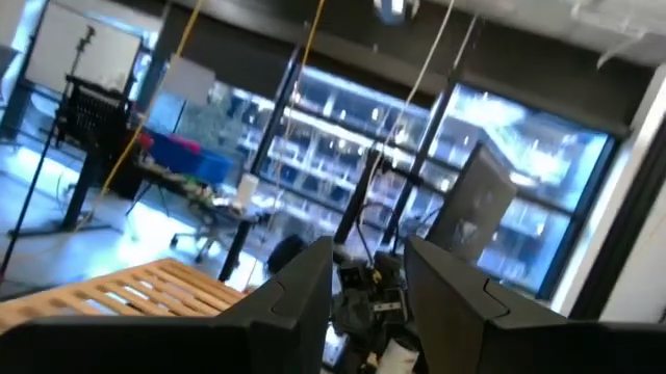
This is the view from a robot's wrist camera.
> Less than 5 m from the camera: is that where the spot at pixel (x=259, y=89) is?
Yes.
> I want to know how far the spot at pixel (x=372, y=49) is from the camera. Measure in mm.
3381 mm.
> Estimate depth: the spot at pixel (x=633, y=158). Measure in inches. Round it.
112 in.
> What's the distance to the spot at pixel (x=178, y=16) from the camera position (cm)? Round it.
357 cm.
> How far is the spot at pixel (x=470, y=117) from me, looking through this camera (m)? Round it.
3.34 m.
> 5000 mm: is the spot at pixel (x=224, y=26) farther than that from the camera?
No.
